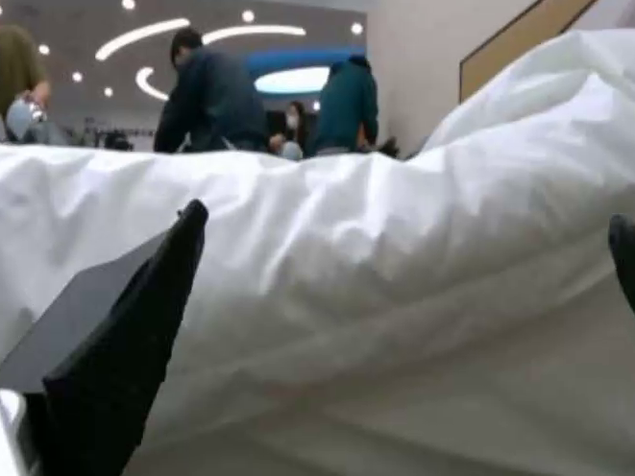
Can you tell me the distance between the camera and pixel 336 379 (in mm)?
354

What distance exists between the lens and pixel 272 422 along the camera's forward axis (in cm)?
35.9

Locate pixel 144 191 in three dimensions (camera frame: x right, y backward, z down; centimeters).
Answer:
(-12.8, -36.8, -2.6)

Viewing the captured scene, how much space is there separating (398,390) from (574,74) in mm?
398

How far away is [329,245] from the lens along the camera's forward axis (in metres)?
0.343

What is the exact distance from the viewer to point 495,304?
0.372 m

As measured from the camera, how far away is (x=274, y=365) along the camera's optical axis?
33.6cm

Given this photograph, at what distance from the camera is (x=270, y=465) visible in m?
0.371

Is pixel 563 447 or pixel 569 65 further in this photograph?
pixel 569 65

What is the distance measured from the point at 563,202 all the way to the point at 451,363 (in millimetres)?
142

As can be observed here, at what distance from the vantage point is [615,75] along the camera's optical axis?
48.3 centimetres

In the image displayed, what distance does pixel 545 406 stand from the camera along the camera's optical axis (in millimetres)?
406

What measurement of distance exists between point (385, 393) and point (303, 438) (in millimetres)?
70

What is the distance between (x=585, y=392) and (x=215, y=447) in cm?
33.0

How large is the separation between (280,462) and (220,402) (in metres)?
0.069

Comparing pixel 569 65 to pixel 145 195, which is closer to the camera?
pixel 145 195

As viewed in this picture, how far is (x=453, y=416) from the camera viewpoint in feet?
1.278

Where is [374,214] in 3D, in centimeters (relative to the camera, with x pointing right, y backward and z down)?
(4.5, -35.9, -1.4)

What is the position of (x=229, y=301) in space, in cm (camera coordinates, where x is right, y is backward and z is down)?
(-5.9, -32.9, 3.3)

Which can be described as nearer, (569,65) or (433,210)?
(433,210)
